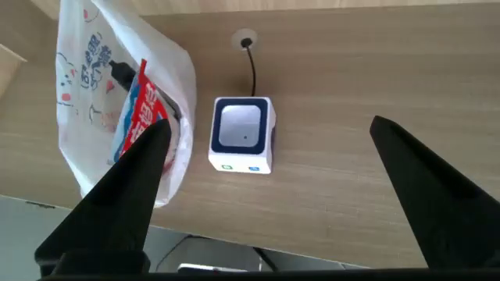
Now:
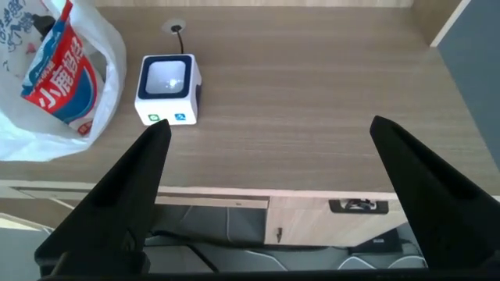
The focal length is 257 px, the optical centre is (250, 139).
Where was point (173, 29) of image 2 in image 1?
[243, 43]
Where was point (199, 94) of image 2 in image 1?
[274, 137]
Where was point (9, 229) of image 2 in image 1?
hidden
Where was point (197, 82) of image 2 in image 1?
[272, 126]
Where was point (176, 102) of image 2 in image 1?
[251, 158]
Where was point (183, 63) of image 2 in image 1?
[258, 108]
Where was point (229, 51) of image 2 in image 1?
[307, 74]
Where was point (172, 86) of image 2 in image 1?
[246, 137]
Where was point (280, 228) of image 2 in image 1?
hidden
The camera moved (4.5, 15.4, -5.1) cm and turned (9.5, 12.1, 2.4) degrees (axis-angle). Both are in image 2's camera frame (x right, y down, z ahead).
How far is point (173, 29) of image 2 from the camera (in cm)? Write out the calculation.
In image 1: (243, 43)
Lens distortion: small
Without the rotation = (243, 43) rotated by (-9.5, -12.1, -2.4) degrees = (186, 89)
Shift in y = 89 - 29 = 60 px
Pixels from centre = 89 - 139 = -50 px
Depth = (focal length · move down - pixels from centre · move ahead) / shift = (257 · 15.4 - (-50) · (-5.1)) / 60 = (3957.8 - 255) / 60 = 3702.8 / 60 = 61.7 cm
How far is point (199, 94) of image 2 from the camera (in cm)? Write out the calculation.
In image 1: (274, 137)
Lens distortion: small
Without the rotation = (274, 137) rotated by (-9.5, -12.1, -2.4) degrees = (220, 180)
Shift in y = 180 - 94 = 86 px
Pixels from centre = 180 - 139 = 41 px
Depth = (focal length · move down - pixels from centre · move ahead) / shift = (257 · 15.4 - 41 · (-5.1)) / 86 = (3957.8 - (-209.1)) / 86 = 4166.9 / 86 = 48.5 cm
